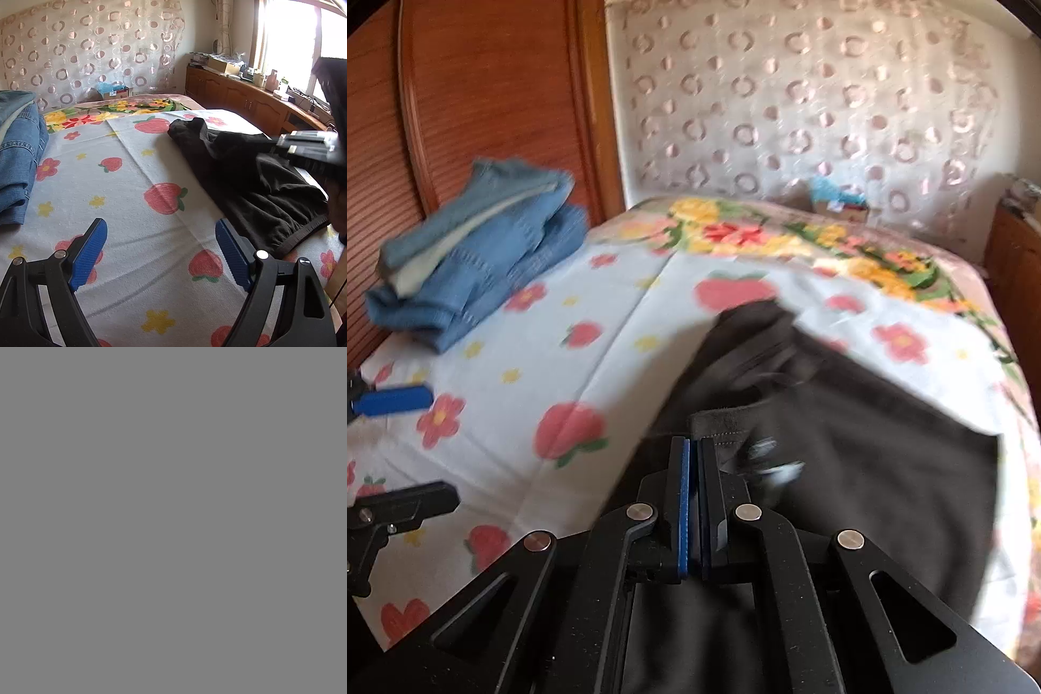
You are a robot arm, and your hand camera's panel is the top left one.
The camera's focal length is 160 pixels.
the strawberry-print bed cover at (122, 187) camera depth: 0.21 meters.
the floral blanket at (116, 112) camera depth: 1.04 meters.
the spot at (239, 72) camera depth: 1.54 meters.
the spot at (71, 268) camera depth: 0.06 meters.
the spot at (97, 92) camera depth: 1.66 meters.
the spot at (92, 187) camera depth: 0.20 meters.
